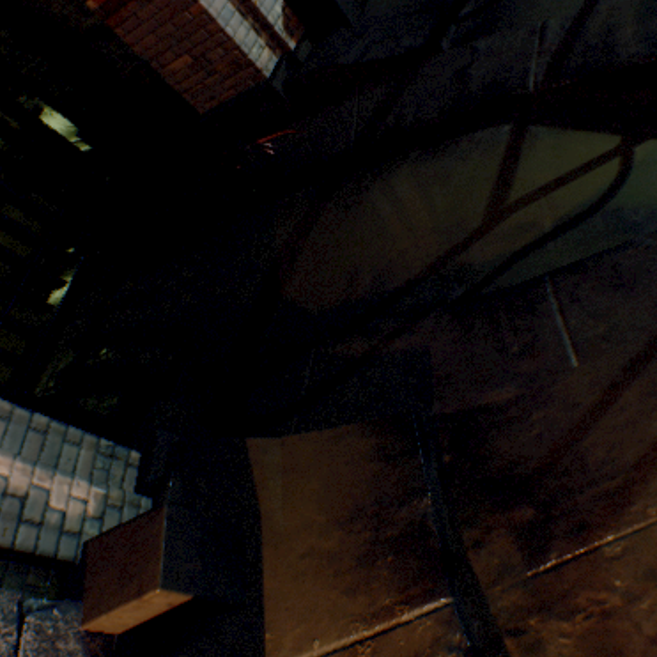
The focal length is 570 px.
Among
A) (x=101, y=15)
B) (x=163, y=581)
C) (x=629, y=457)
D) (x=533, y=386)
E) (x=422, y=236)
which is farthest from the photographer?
(x=101, y=15)

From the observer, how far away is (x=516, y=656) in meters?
2.10

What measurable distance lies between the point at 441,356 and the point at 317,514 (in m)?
0.95

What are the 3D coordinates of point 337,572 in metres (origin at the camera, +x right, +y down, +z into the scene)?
(0.05, 0.98, 2.50)

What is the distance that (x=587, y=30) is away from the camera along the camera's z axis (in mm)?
3273

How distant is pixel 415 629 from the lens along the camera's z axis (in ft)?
7.33

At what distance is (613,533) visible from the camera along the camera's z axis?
2056mm

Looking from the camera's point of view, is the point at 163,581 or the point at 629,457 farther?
the point at 163,581

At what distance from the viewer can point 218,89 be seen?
16.2ft

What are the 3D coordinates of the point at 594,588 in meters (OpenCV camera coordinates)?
(0.92, 0.88, 2.03)

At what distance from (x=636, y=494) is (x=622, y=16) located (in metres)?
2.80

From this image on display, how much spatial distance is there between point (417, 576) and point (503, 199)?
212cm

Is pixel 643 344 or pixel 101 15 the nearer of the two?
pixel 643 344

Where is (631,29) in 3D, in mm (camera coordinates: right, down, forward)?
(1825, -1802, 3086)

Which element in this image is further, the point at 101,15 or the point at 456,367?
the point at 101,15

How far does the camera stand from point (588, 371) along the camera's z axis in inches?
92.4

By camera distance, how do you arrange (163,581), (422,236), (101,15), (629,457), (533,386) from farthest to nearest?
1. (101,15)
2. (422,236)
3. (533,386)
4. (163,581)
5. (629,457)

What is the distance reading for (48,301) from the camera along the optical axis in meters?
6.28

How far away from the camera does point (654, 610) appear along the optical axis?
190 cm

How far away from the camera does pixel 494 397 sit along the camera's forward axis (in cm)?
256

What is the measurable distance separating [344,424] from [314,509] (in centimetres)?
49

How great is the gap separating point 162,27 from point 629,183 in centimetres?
377

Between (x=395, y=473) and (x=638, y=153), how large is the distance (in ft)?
7.46
